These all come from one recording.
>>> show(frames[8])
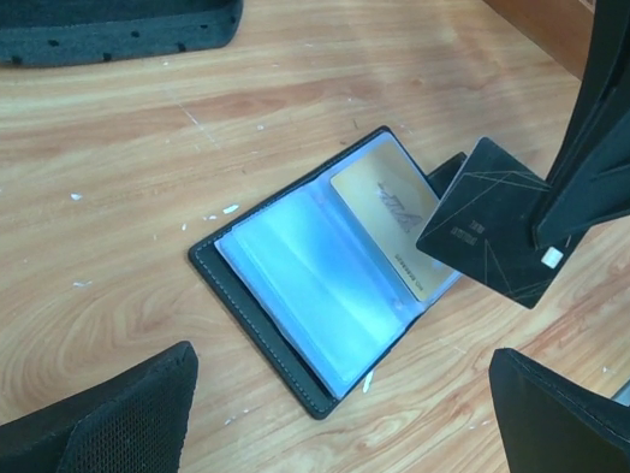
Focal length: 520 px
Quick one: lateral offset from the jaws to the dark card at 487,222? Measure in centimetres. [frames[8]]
6.2 right

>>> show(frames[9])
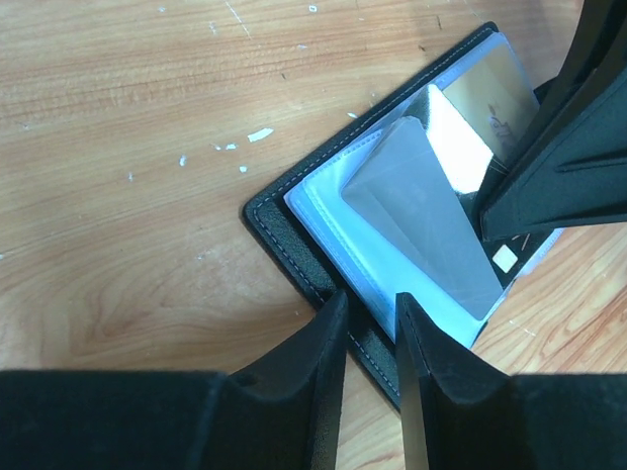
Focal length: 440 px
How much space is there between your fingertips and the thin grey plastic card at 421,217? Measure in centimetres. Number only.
3.8

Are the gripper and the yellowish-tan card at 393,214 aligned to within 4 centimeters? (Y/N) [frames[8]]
N

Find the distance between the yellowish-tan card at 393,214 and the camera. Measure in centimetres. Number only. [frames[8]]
29.6

